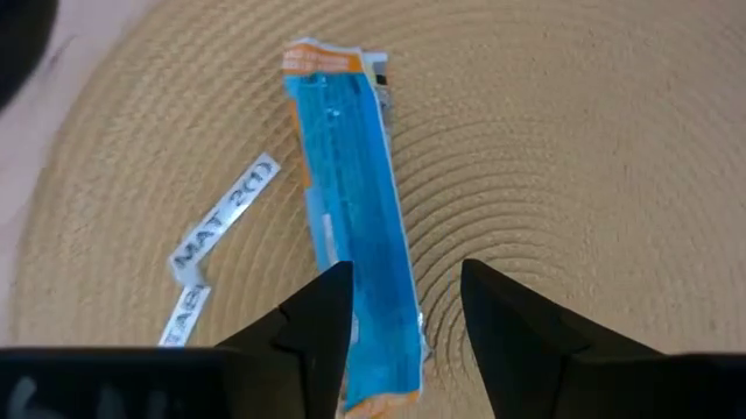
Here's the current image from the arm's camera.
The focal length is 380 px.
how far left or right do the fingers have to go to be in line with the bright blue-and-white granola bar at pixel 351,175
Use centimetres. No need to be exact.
left 2 cm
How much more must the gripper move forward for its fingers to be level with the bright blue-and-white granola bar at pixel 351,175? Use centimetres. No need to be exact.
roughly 3 cm
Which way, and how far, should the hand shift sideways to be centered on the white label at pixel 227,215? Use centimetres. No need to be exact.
left 7 cm
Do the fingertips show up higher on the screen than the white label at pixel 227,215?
no
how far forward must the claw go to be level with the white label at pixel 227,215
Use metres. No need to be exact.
roughly 0.04 m
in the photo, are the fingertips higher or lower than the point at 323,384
higher
